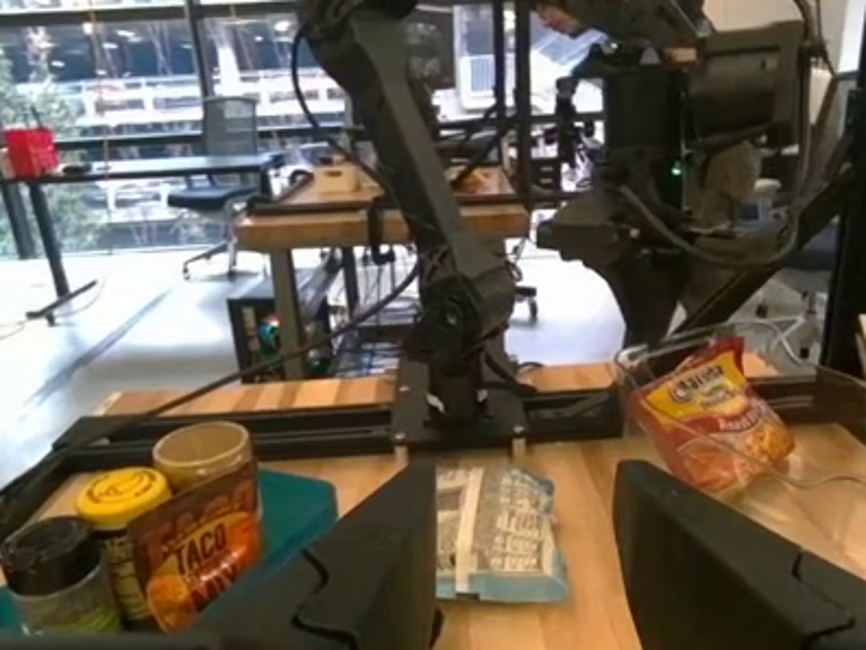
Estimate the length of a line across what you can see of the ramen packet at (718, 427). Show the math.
Physical size ≈ 9.9 cm
Edges: (679, 367), (752, 479)
Size in pixels = √((752 − 679)² + (479 − 367)²) = 134 px
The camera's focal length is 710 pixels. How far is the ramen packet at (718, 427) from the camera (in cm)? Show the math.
Distance from the camera = focal length × physical size / size in pixels = 710 × 9.9 / 134 = 52.5 cm
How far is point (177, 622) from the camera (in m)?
0.389
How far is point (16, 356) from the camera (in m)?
3.431
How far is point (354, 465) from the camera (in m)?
0.644
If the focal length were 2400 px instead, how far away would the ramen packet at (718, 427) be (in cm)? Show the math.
Distance from the camera = focal length × physical size / size in pixels = 2400 × 9.9 / 134 = 177.3 cm
